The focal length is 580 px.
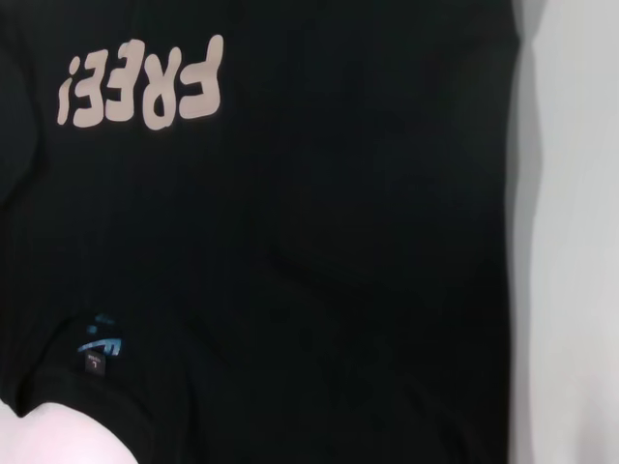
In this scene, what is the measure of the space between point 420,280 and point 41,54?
1.246 ft

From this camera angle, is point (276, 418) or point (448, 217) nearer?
point (448, 217)

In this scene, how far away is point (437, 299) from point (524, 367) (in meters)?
0.04

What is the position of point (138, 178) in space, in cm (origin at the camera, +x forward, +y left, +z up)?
(36.8, 11.1, 3.5)

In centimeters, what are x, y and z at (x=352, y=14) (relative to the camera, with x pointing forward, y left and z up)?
(28.0, -1.8, 10.4)

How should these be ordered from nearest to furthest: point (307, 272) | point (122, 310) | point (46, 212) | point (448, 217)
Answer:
point (448, 217), point (307, 272), point (122, 310), point (46, 212)

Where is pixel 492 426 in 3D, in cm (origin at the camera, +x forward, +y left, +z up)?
(21.8, -6.5, -7.1)

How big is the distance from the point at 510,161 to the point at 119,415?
26.3 cm

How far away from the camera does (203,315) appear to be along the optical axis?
31.7 cm

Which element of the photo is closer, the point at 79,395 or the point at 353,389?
the point at 353,389

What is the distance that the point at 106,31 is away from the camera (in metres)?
0.41

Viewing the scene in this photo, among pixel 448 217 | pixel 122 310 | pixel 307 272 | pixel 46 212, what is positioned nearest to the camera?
pixel 448 217

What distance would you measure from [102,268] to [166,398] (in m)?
0.10

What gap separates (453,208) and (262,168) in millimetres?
109

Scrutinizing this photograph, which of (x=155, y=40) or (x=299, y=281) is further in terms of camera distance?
(x=155, y=40)

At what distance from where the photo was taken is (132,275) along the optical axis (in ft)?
1.18

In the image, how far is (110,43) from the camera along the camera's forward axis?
40.7cm

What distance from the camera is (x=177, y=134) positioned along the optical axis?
1.149 ft

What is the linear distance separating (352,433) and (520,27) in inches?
7.07

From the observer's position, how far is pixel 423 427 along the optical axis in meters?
0.23

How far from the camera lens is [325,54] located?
0.943 ft

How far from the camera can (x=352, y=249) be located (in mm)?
264

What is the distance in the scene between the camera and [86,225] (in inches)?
15.62
